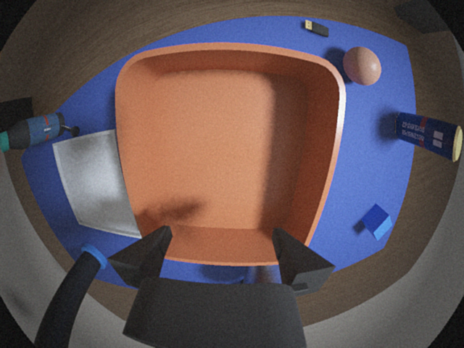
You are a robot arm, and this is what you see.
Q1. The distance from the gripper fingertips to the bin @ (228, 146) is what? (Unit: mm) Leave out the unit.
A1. 106

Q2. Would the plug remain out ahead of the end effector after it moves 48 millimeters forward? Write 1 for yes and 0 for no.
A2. 1

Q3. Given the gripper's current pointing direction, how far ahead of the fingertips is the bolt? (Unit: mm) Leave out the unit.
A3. 80

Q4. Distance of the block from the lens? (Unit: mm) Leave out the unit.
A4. 213

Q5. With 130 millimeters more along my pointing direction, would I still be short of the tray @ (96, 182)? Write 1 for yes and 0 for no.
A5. 0

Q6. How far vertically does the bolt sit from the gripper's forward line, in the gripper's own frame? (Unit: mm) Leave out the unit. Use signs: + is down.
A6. -99

